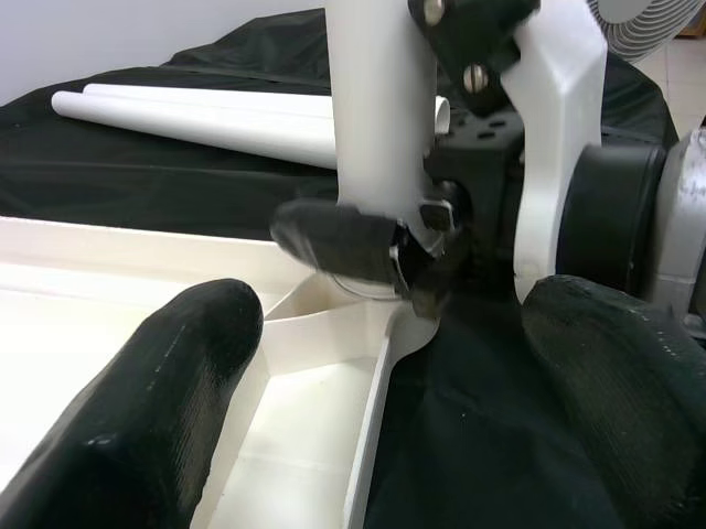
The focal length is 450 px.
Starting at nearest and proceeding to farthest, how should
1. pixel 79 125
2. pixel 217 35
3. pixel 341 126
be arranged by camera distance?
pixel 341 126
pixel 79 125
pixel 217 35

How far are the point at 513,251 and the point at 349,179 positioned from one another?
5.8cm

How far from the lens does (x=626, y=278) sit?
110 mm

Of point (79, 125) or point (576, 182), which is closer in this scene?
point (576, 182)

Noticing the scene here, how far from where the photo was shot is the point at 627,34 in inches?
19.85

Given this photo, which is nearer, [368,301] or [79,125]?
[368,301]

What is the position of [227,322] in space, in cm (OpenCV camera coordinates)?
(-2.4, 1.1, 8.2)

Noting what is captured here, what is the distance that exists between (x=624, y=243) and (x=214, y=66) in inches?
21.32

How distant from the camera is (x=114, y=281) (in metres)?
0.230

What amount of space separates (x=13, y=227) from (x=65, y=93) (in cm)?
26.0

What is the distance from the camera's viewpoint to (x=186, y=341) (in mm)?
68

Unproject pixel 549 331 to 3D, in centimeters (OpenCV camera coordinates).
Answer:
(3.9, 1.4, 9.1)

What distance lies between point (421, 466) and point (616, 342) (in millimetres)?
114

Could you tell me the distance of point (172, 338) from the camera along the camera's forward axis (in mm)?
67

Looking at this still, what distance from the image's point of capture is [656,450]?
61mm

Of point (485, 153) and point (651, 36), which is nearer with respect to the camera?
point (485, 153)

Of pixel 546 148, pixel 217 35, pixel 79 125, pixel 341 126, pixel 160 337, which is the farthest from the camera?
pixel 217 35

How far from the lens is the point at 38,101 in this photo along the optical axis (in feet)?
1.386

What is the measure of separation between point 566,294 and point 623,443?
0.095ft

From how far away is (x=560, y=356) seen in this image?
0.086 metres

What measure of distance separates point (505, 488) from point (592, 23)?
5.67 inches

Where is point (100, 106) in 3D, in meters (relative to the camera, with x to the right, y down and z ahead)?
(-0.234, -0.142, 0.400)

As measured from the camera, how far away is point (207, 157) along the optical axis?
13.60 inches
